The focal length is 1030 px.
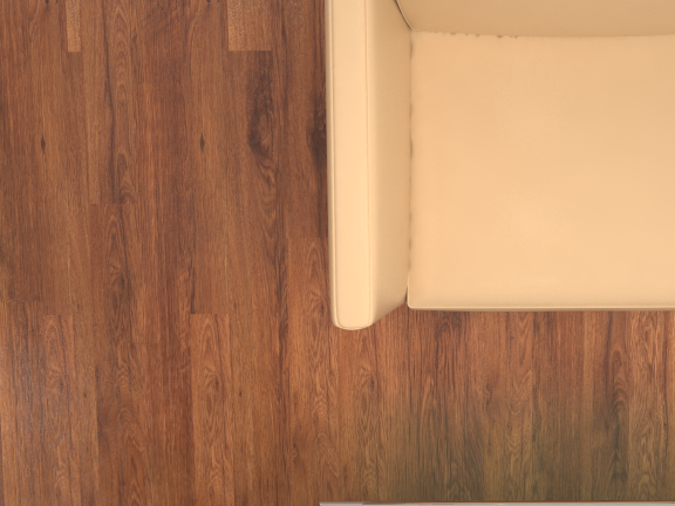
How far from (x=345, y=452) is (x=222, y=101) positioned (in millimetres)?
942

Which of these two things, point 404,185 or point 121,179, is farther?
point 121,179

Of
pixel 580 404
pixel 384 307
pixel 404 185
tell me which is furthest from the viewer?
pixel 580 404

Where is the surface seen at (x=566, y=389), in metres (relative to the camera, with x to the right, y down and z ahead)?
(0.59, 0.35, 2.60)

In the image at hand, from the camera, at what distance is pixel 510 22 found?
2054mm

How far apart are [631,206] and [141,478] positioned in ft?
4.71

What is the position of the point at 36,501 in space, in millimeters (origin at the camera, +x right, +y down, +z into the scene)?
(-782, 652, 2743)

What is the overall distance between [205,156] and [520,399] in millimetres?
1009

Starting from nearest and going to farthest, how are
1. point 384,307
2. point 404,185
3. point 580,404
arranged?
point 384,307 → point 404,185 → point 580,404

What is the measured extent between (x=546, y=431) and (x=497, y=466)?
0.51ft

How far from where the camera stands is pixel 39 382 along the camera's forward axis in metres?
2.73

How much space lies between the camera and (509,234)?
2.17 meters

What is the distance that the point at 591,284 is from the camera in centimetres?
216

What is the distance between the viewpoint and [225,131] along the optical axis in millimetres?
2655

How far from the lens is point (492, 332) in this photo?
2.61 metres

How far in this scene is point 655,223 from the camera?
84.4 inches

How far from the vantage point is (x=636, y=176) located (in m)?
2.14

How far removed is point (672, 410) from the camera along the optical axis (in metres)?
2.57

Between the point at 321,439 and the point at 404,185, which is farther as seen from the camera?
the point at 321,439

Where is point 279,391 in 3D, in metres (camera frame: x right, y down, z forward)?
(-0.15, 0.36, 2.67)

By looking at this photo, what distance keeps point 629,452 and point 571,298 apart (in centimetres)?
64

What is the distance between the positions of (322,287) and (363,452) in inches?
17.3
